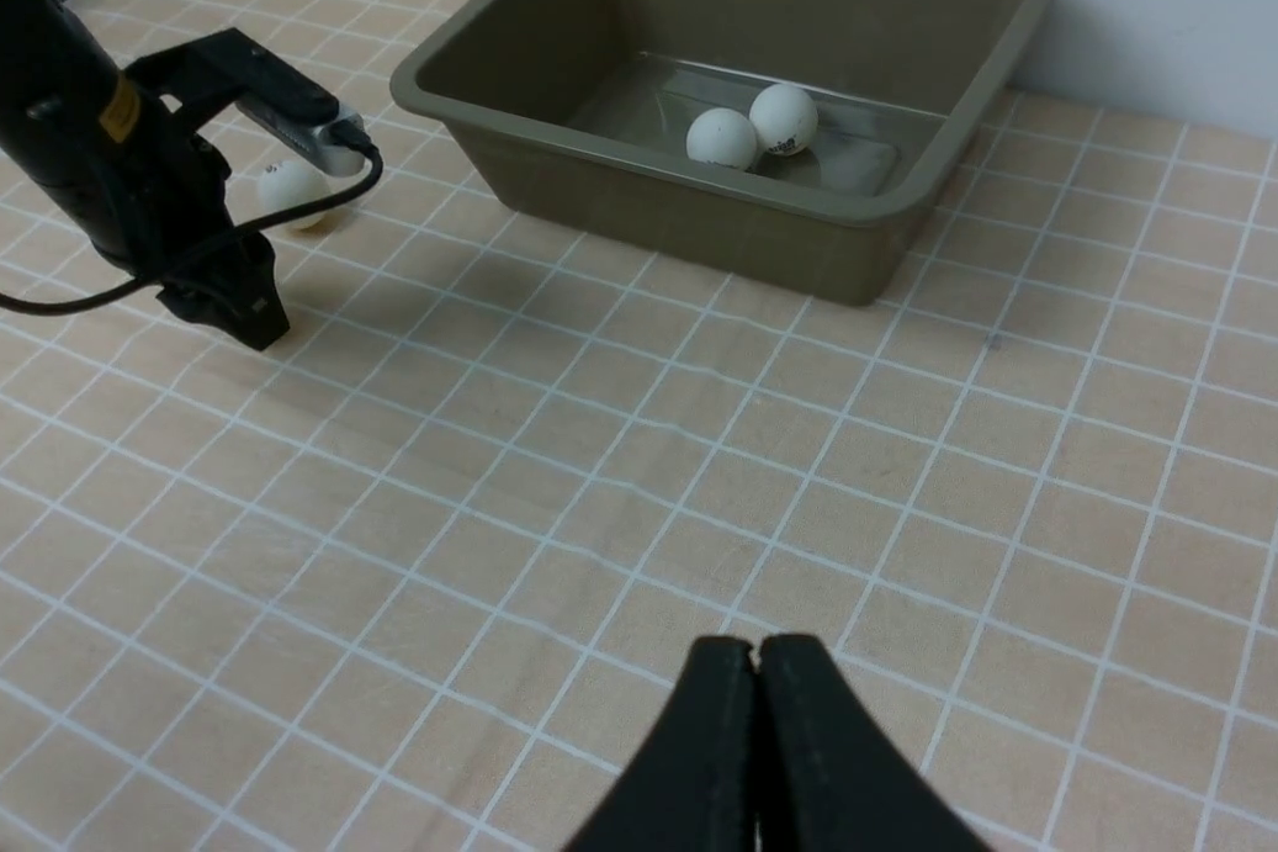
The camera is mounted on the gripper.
Operator: I'm curious how wide the table tennis ball seen at (785, 116) is. Answer in cm. Reply in plain English.
Robot: Width-wise, the table tennis ball seen at (785, 116) comes in at 3.7 cm.
